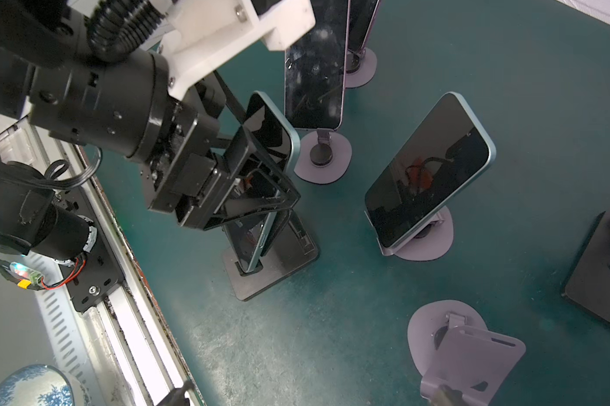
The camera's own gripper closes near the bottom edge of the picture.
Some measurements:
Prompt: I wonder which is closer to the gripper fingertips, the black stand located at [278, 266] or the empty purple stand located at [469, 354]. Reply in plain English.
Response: Go with the empty purple stand.

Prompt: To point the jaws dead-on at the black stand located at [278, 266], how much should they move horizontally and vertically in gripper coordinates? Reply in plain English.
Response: To center the black stand located at [278, 266] on the tool axis, the gripper moves 1.4 inches left and 4.3 inches down.

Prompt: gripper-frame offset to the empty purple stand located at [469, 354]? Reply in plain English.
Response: Move 5.2 inches right, 4.1 inches down and 4.4 inches forward.

